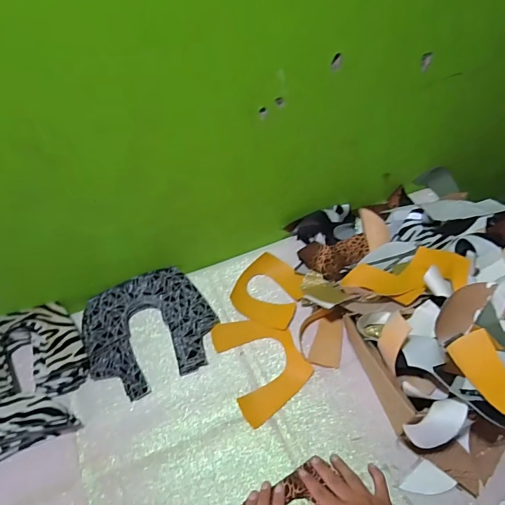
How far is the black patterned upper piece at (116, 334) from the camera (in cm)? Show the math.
Endpoints: (89, 376), (215, 314)
Actual size ~ 21.9 cm
Size in pixels = sqrt((215 - 89)**2 + (376 - 314)**2) = 140 px
Focal length ~ 420 px
Distance = focal length * actual size / size in pixels = 420 * 21.9 / 140 = 65.7 cm
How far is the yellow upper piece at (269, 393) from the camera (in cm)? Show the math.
Endpoints: (218, 324), (278, 411)
Actual size ~ 16.1 cm
Size in pixels = sqrt((278 - 218)**2 + (411 - 324)**2) = 106 px
Distance = focal length * actual size / size in pixels = 420 * 16.1 / 106 = 63.8 cm
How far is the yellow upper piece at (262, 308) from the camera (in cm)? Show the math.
Endpoints: (280, 259), (250, 320)
Actual size ~ 11.5 cm
Size in pixels = sqrt((280 - 250)**2 + (320 - 259)**2) = 68 px
Distance = focal length * actual size / size in pixels = 420 * 11.5 / 68 = 71.0 cm
